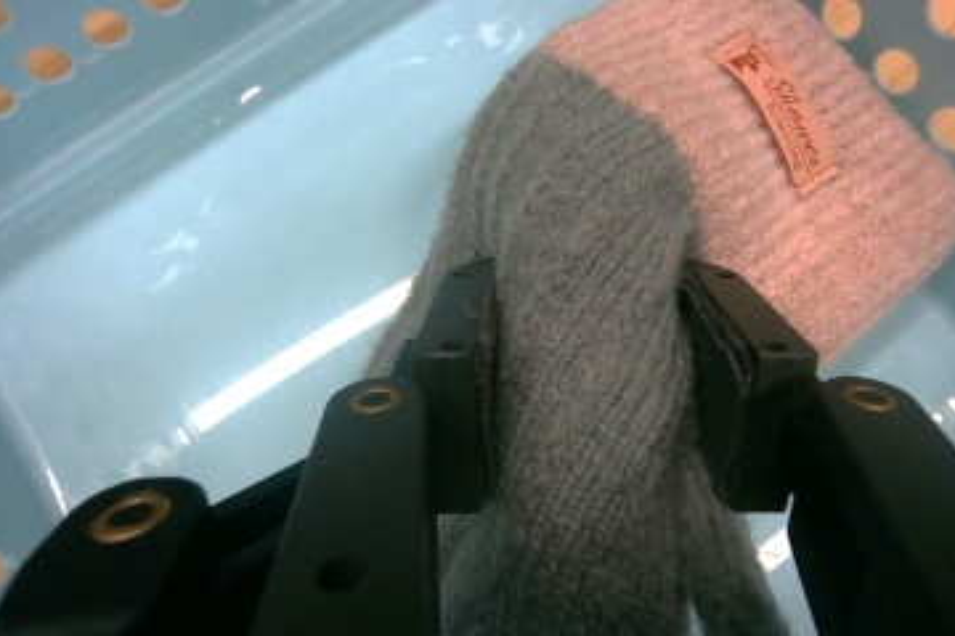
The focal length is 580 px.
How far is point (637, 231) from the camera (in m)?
0.094
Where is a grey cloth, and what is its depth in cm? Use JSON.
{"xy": [606, 541], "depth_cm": 7.9}
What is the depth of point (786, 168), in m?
0.122
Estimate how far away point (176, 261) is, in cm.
14.6
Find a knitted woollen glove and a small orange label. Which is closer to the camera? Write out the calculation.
Knitted woollen glove: at (622, 176), depth ≈ 9.7 cm
Small orange label: at (746, 56), depth ≈ 12.5 cm
Compare the depths: 9.7 < 12.5
Closer: knitted woollen glove
